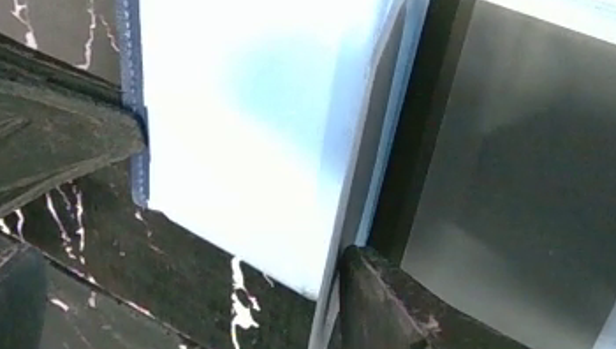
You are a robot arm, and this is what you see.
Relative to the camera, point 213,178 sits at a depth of 0.208 m.
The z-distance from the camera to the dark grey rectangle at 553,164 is 0.154 m.
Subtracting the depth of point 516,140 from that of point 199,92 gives 0.040 m.
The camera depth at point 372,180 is 0.179 m.
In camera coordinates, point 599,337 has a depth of 0.162 m.
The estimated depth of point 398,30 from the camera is 0.158 m.
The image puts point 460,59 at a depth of 0.156 m.
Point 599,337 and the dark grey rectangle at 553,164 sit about 0.038 m from each other.
